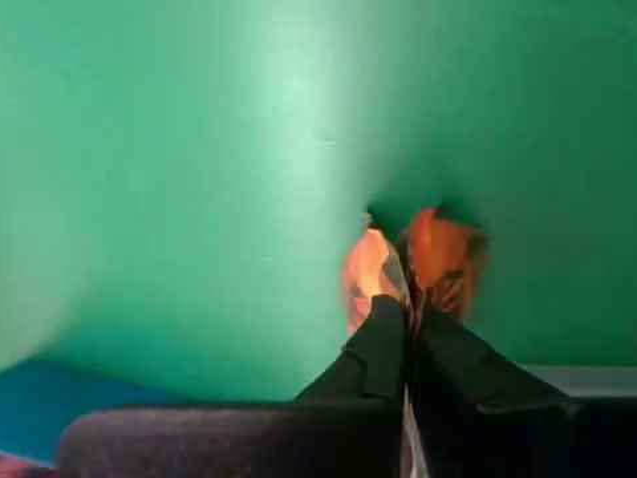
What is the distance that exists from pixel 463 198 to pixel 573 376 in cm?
11.0

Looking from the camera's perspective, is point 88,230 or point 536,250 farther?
point 88,230

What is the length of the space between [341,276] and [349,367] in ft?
0.514

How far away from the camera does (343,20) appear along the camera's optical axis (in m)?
0.187

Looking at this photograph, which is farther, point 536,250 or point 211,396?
point 211,396

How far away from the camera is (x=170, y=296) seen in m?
0.248

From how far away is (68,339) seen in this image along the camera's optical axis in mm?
271

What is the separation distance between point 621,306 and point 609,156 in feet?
0.250

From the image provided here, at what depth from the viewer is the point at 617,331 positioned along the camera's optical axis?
0.203 meters

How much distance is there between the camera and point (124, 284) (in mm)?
251

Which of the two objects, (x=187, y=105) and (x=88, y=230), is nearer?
(x=187, y=105)

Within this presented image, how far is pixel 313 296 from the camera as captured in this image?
23.0 cm

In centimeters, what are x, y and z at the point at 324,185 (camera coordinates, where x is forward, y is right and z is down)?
(21.1, 0.3, -2.6)

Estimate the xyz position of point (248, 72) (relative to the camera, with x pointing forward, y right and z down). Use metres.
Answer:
(0.202, -0.031, -0.077)

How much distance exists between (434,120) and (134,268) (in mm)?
177

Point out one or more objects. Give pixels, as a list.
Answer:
- brown sachet (417, 259)

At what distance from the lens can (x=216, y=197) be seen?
0.224 m

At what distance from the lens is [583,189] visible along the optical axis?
0.187 m
